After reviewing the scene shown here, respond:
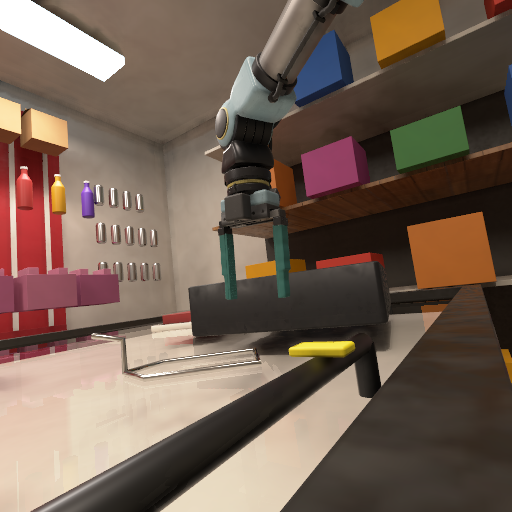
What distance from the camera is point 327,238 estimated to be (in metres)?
2.790

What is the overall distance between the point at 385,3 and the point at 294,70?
2.945 m

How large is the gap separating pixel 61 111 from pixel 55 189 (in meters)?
1.403

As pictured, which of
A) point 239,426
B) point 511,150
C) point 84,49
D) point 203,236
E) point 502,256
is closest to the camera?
point 239,426

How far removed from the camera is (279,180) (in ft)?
7.041

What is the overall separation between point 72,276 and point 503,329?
2.886m

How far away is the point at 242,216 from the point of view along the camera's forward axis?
43.2 centimetres

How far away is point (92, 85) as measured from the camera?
305.8 centimetres

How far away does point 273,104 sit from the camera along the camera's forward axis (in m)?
0.413

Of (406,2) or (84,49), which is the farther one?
(84,49)

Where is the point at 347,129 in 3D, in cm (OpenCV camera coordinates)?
(68.9, -95.3, 243.0)

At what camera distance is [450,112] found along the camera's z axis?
5.096 feet

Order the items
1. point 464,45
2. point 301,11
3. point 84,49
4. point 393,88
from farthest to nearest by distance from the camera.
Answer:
point 84,49 → point 393,88 → point 464,45 → point 301,11

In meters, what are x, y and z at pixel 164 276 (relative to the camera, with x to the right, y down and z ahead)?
(-1.134, 0.254, 3.996)

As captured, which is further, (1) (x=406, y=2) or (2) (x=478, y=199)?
(2) (x=478, y=199)

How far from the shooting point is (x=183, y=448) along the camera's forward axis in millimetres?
95

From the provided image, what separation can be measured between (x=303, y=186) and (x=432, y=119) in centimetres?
141.3

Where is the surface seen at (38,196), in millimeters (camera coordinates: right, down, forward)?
(-1964, -537, 2911)

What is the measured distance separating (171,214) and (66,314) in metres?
1.742

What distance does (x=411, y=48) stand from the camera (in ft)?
5.526

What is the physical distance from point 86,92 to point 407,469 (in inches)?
152.08

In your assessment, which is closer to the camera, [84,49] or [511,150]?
[511,150]

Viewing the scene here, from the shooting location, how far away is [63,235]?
10.115ft
